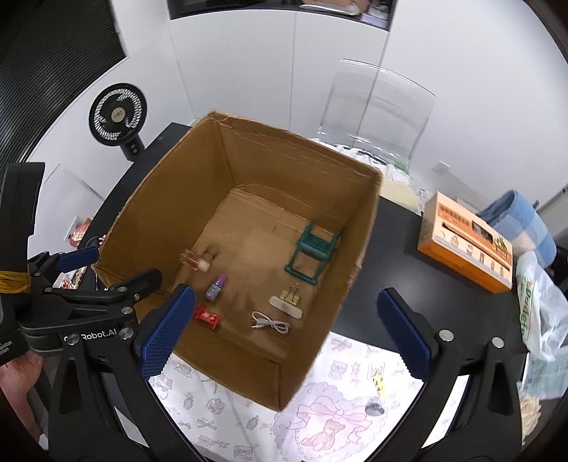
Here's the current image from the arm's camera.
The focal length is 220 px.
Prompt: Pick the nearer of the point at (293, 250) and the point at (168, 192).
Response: point at (168, 192)

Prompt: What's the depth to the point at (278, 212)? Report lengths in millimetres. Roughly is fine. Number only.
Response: 461

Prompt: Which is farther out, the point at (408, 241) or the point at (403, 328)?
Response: point at (408, 241)

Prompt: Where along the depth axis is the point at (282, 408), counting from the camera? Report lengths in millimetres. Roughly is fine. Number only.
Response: 144

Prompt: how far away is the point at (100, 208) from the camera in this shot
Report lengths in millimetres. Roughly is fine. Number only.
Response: 477

